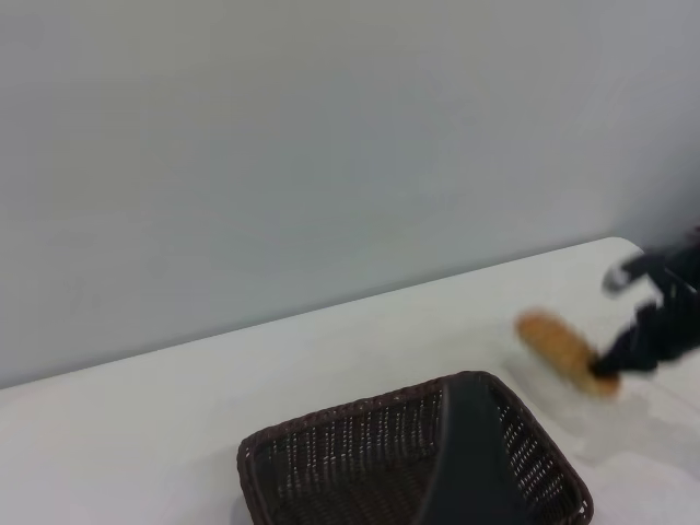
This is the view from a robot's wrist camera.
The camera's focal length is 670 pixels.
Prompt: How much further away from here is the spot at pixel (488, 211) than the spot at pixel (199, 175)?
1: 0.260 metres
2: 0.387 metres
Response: 1: 0.260 metres

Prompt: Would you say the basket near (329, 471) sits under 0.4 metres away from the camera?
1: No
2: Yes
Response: 1: No

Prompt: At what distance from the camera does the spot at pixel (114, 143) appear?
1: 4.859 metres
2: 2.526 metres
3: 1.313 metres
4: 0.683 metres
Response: 4: 0.683 metres

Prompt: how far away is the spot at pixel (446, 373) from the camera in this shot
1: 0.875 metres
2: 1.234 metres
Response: 1: 0.875 metres

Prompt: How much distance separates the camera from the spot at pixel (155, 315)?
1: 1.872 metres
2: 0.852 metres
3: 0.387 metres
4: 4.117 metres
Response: 2: 0.852 metres

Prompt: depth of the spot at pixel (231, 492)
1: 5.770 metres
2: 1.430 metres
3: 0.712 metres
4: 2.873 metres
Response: 3: 0.712 metres

